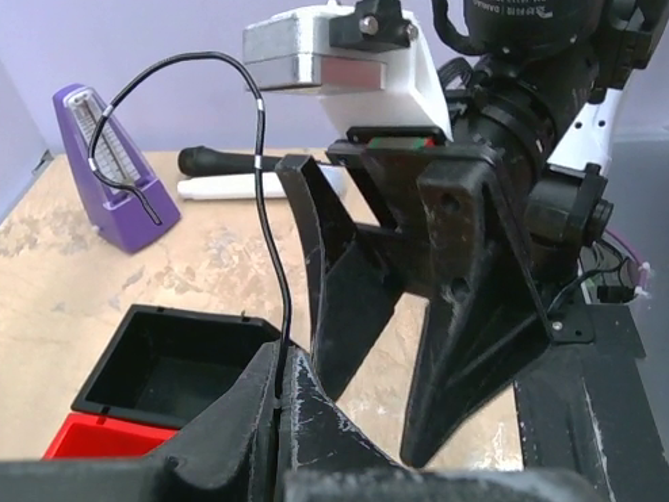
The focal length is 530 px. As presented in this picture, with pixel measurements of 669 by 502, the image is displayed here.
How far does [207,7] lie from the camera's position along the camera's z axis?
0.72m

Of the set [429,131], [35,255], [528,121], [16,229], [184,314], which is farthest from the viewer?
[16,229]

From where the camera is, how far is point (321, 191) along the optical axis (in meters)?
0.24

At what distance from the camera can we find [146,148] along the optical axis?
0.90m

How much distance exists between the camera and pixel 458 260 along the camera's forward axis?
18.8 centimetres

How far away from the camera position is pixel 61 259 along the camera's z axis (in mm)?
694

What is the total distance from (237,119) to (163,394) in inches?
18.70

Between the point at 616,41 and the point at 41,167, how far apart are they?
884mm

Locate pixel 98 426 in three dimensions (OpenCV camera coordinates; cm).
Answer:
(-19.5, 14.5, 42.1)

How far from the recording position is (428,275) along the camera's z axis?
0.26 m

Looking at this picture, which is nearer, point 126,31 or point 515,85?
point 515,85

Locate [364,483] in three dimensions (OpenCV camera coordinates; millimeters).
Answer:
(2, 15, 33)

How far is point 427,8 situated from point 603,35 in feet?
1.55

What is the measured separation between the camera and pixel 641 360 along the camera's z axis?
50.3cm

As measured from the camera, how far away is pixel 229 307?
60.5 cm

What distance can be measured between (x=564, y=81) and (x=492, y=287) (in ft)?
0.36

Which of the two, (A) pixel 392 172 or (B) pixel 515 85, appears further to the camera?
(B) pixel 515 85

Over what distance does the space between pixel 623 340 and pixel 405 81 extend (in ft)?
1.46

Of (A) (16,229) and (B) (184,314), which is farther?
(A) (16,229)

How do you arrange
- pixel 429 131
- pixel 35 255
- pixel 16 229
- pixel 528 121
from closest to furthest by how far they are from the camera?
pixel 429 131, pixel 528 121, pixel 35 255, pixel 16 229

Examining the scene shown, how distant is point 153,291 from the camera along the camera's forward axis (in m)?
0.64

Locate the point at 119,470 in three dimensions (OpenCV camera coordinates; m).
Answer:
(-0.014, 0.014, 0.032)

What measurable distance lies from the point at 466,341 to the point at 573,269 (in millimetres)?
407
